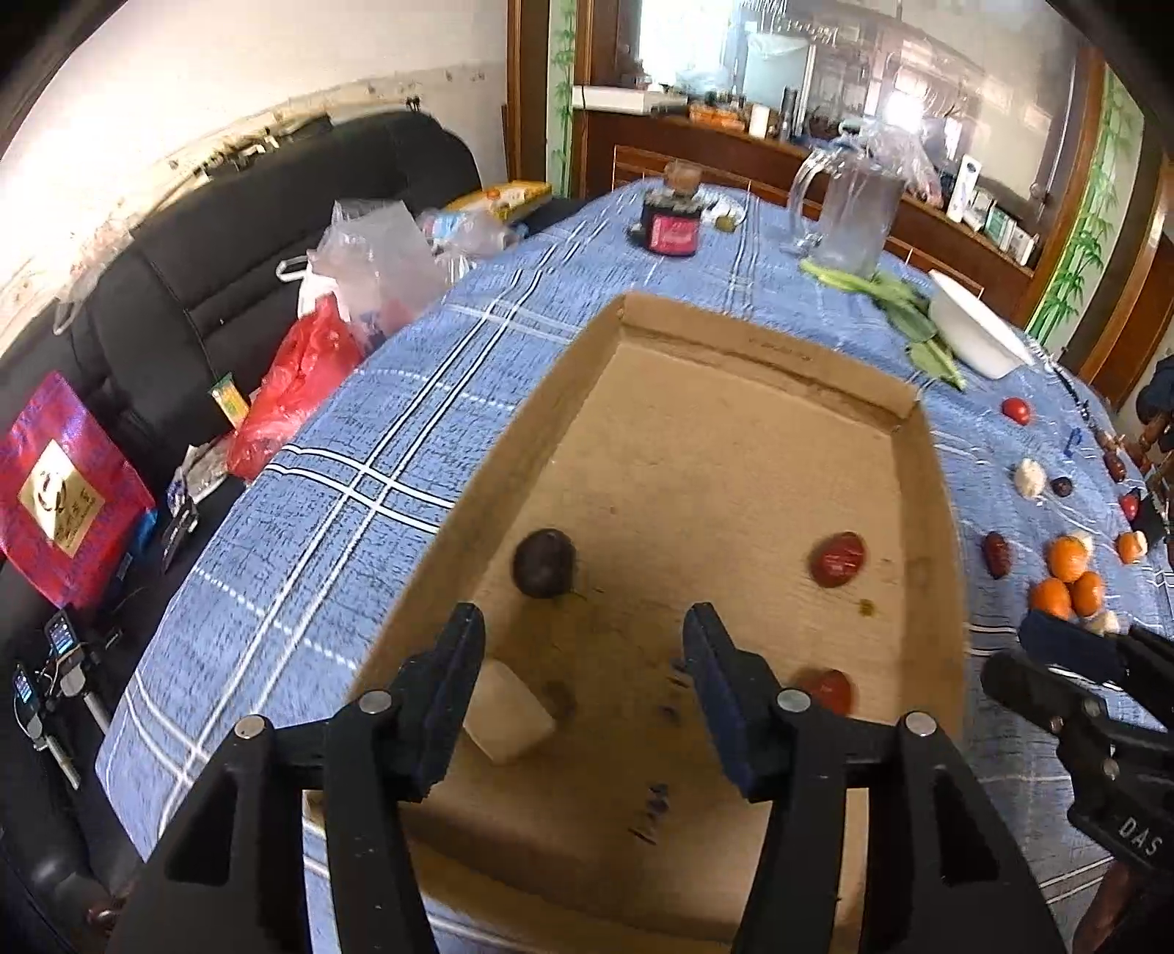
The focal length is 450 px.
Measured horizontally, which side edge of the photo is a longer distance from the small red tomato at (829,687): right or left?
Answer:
left
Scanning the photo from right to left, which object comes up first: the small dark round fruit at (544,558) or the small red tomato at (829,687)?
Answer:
the small red tomato
